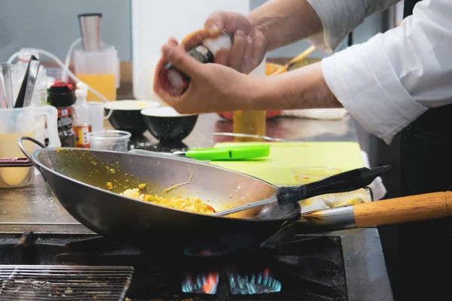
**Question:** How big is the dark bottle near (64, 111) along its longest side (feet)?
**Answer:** 0.4 ft

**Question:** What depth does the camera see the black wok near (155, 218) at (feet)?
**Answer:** 3.8 ft

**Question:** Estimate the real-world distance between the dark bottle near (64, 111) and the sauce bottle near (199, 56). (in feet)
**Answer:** 1.6 ft

